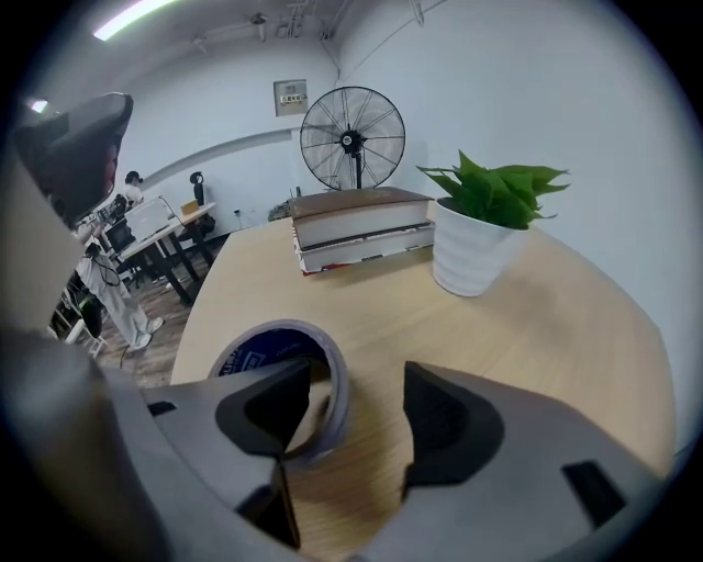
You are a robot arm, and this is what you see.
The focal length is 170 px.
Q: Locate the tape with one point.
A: <338, 386>
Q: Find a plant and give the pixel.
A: <482, 215>
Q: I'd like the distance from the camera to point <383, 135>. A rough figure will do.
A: 35 inches
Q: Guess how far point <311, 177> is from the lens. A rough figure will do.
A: 89 inches
